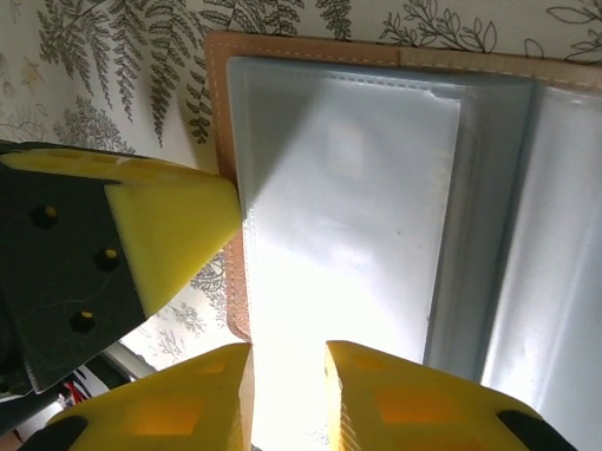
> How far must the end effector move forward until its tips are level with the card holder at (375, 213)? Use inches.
0.8 inches forward.
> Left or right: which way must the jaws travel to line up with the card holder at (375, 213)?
Right for the card holder at (375, 213).
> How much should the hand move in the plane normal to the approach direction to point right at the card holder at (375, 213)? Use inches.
Move the gripper 0.7 inches right and 1.0 inches up.
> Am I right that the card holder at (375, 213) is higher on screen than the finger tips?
Yes.
